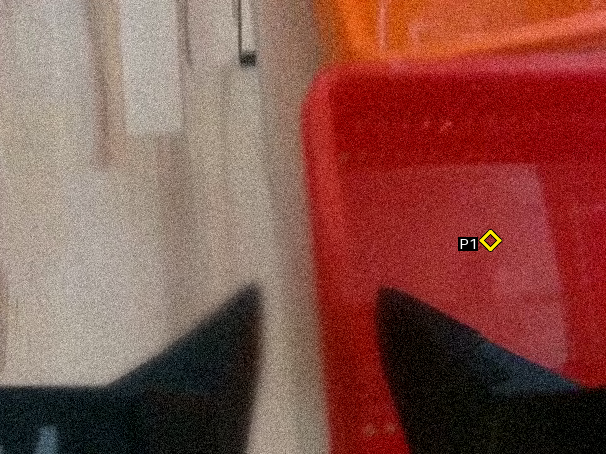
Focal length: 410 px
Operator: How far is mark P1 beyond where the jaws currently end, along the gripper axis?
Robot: 68 mm
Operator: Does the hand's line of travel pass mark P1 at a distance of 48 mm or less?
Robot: no
